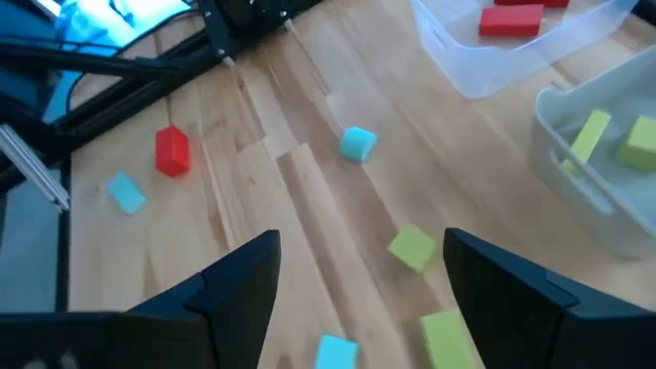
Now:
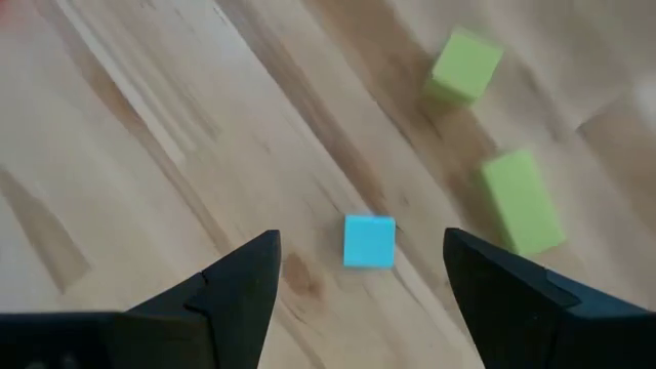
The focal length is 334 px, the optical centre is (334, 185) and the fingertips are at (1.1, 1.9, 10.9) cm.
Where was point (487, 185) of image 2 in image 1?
[424, 336]
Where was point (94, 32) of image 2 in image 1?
[222, 194]
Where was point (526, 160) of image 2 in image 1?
[452, 319]
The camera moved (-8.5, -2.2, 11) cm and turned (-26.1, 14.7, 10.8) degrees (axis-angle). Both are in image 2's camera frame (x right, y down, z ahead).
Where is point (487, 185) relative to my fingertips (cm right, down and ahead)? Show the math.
Match in image 1: (424, 336)
Lens distortion: small
Without the rotation = (424, 336) rotated by (26.1, -14.7, -10.8) degrees = (342, 163)
Shift in x = 342 - 487 = -145 px
Pixels from centre = 342 - 334 = 8 px
Depth = (focal length * move right - pixels from centre * move ahead) / shift = (334 * (-8.5) - 8 * 11) / (-145) = (-2839 - 88) / (-145) = -2927 / (-145) = 20.2 cm
Right of the camera = (x - centre x) * depth / focal length = (487 - 334) * 20.2 / 334 = 9.3 cm
Down from the camera = (y - centre y) * depth / focal length = (185 - 185) * 20.2 / 334 = 0.0 cm
From the fingertips = (right, down, depth) - fingertips = (9.3, 0.0, 20.2) - (1.1, 1.9, 10.9) = (8.2, -1.9, 9.3) cm
Is that point where the fingertips would close? no
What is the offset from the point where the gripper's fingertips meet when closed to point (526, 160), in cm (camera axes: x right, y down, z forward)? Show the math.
Match in image 1: (452, 319)
Lens distortion: small
Without the rotation = (452, 319) rotated by (26.1, -14.7, -10.8) degrees = (364, 144)
Shift in x = 364 - 526 = -162 px
Pixels from centre = 364 - 334 = 30 px
Depth = (focal length * move right - pixels from centre * move ahead) / shift = (334 * (-8.5) - 30 * 11) / (-162) = (-2839 - 330) / (-162) = -3169 / (-162) = 19.6 cm
Right of the camera = (x - centre x) * depth / focal length = (526 - 334) * 19.6 / 334 = 11.3 cm
Down from the camera = (y - centre y) * depth / focal length = (160 - 185) * 19.6 / 334 = -1.5 cm
From the fingertips = (right, down, depth) - fingertips = (11.3, -1.5, 19.6) - (1.1, 1.9, 10.9) = (10.2, -3.4, 8.7) cm
Is that point where the fingertips would close? no
